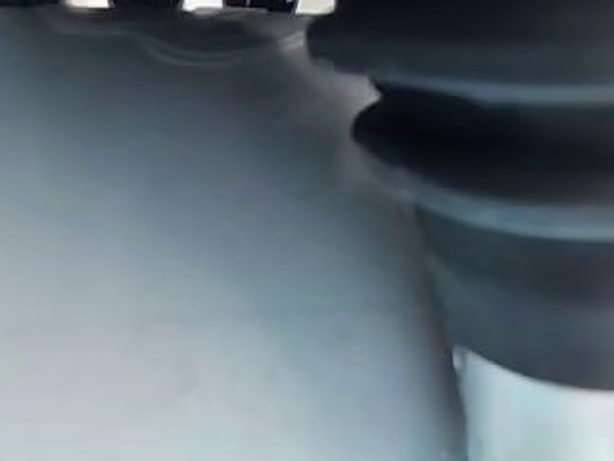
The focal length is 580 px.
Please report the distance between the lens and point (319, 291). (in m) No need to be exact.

0.08 m

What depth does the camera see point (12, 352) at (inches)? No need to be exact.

3 in

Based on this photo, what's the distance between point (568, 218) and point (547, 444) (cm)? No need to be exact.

3 cm

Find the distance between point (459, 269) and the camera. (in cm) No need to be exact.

7 cm

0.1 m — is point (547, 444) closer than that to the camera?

yes

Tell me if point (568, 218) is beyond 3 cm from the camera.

yes

